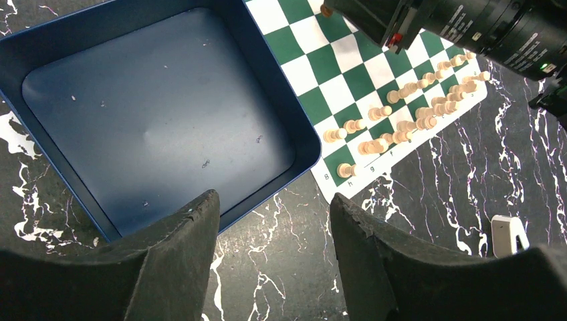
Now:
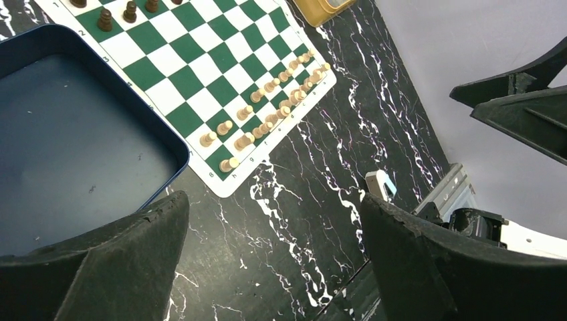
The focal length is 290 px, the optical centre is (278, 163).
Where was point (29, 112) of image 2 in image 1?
[165, 66]
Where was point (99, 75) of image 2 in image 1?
[240, 38]
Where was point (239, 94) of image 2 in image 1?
[376, 90]
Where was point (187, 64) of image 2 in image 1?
[329, 43]
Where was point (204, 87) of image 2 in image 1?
[341, 73]
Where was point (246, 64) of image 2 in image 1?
[391, 55]
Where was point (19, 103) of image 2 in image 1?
[158, 55]
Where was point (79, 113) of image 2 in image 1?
[211, 77]
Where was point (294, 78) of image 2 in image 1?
[439, 83]
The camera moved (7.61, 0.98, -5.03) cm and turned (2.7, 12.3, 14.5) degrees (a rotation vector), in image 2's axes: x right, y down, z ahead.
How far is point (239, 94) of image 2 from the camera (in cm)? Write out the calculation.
Same point in image 1: (376, 90)
Lens distortion: small
Corrected for the turn = (376, 90) rotated by (-2.7, -12.3, -14.5) degrees = (292, 94)
Shift in x = 292 − 239 = 53 px
Pixels from centre = 292 − 278 = 14 px
Depth = (focal length × move right − pixels from centre × move ahead) ÷ shift = (290 × 7.61 − 14 × (-5.03)) ÷ 53 = (2206.9 − (-70.42)) ÷ 53 = 2277.32 ÷ 53 = 43.0 cm
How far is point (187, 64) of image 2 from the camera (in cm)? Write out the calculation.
Same point in image 1: (329, 43)
Lens distortion: small
Corrected for the turn = (329, 43) rotated by (-2.7, -12.3, -14.5) degrees = (237, 58)
Shift in x = 237 − 187 = 50 px
Pixels from centre = 237 − 278 = -41 px
Depth = (focal length × move right − pixels from centre × move ahead) ÷ shift = (290 × 7.61 − (-41) × (-5.03)) ÷ 50 = (2206.9 − 206.23) ÷ 50 = 2000.67 ÷ 50 = 40.0 cm
